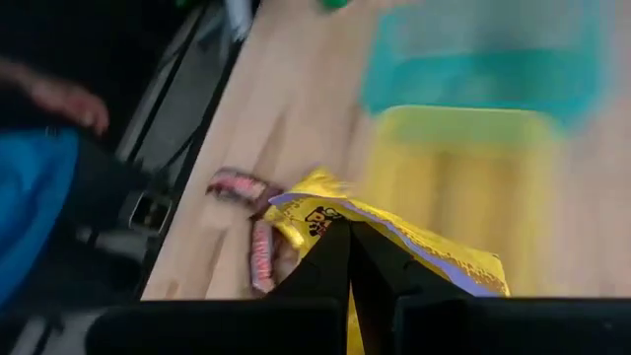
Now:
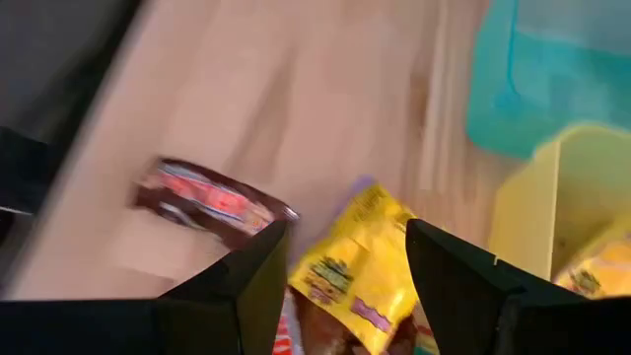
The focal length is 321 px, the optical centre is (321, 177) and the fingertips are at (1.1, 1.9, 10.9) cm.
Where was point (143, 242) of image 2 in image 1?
[212, 213]
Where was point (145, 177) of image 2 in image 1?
[212, 179]
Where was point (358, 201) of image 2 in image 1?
[306, 173]
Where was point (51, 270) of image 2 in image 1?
[177, 231]
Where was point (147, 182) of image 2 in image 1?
[212, 181]
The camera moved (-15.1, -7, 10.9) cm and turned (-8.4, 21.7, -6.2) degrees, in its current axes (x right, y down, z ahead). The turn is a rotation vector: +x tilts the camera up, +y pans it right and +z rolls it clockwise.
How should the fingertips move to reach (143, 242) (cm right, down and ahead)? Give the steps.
Same point in image 1: (212, 213)
Lens distortion: small
Corrected for the turn = (212, 213) rotated by (8.4, -21.7, 6.2) degrees = (47, 146)
Disparity in x = 47 - 143 = -96 px
Pixels from centre = 47 - 321 = -274 px
Depth = (focal length · move right - pixels from centre · move ahead) / disparity = (321 · (-15.1) - (-274) · 10.9) / (-96) = (-4847.1 - (-2986.6)) / (-96) = -1860.5 / (-96) = 19.4 cm
Right of the camera = (x - centre x) · depth / focal length = (143 - 321) · 19.4 / 321 = -10.8 cm
Down from the camera = (y - centre y) · depth / focal length = (242 - 177) · 19.4 / 321 = 3.9 cm
From the fingertips = (right, down, depth) - fingertips = (-10.8, 3.9, 19.4) - (1.1, 1.9, 10.9) = (-11.9, 2.0, 8.5) cm
If I closed now, would that point be between the fingertips? no
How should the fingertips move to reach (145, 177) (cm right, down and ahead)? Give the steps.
Same point in image 1: (212, 179)
Lens distortion: small
Corrected for the turn = (212, 179) rotated by (8.4, -21.7, 6.2) degrees = (48, 103)
Disparity in x = 48 - 145 = -97 px
Pixels from centre = 48 - 321 = -273 px
Depth = (focal length · move right - pixels from centre · move ahead) / disparity = (321 · (-15.1) - (-273) · 10.9) / (-97) = (-4847.1 - (-2975.7)) / (-97) = -1871.4 / (-97) = 19.3 cm
Right of the camera = (x - centre x) · depth / focal length = (145 - 321) · 19.3 / 321 = -10.6 cm
Down from the camera = (y - centre y) · depth / focal length = (177 - 177) · 19.3 / 321 = 0.0 cm
From the fingertips = (right, down, depth) - fingertips = (-10.6, 0.0, 19.3) - (1.1, 1.9, 10.9) = (-11.7, -1.9, 8.4) cm
If I closed now, would that point be between the fingertips? no
